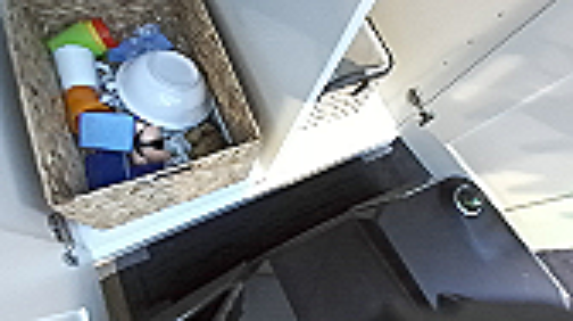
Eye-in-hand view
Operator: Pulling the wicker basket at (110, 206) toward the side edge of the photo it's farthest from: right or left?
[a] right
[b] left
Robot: a
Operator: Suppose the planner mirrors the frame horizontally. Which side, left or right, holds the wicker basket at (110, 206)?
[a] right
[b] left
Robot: a
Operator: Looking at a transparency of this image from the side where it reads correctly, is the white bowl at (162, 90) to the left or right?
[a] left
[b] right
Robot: a
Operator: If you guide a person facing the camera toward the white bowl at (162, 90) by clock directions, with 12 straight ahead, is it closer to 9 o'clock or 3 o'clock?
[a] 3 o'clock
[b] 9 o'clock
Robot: a
